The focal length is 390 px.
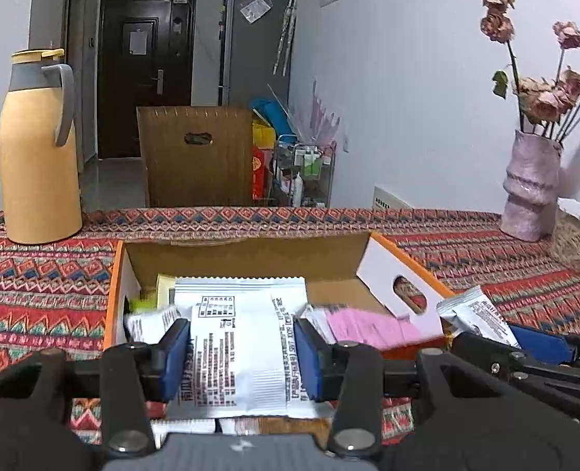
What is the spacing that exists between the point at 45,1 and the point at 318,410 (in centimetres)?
319.9

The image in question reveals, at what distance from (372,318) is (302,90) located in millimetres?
2638

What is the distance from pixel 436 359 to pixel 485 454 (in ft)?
0.15

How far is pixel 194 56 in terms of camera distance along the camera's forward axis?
425.6cm

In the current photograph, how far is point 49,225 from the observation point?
521 mm

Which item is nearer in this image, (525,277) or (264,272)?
(264,272)

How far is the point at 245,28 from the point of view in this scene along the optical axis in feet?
9.00

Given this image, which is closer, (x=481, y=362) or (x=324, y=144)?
(x=481, y=362)

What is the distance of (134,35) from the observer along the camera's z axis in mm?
3939

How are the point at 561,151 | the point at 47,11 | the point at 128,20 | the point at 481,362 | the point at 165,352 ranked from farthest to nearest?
the point at 128,20
the point at 47,11
the point at 561,151
the point at 481,362
the point at 165,352

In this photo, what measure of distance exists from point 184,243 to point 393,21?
1.53 meters

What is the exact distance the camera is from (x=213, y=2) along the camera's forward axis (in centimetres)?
402.0

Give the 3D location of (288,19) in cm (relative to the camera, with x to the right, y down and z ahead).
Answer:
(3.2, -173.8, 278.4)

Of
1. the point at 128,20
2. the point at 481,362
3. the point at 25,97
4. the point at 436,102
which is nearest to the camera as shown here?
the point at 481,362

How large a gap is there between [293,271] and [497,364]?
1.132 feet

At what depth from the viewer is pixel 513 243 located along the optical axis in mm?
749

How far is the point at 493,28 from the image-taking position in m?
0.60

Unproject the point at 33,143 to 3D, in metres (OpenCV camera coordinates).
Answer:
(-0.371, -0.136, 0.465)

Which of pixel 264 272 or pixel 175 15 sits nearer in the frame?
pixel 264 272

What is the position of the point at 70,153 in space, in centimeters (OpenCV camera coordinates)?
(-34.0, -13.0, 52.6)

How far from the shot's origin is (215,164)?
122.8cm

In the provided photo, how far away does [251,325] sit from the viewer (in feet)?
0.47

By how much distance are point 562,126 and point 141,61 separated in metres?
4.57
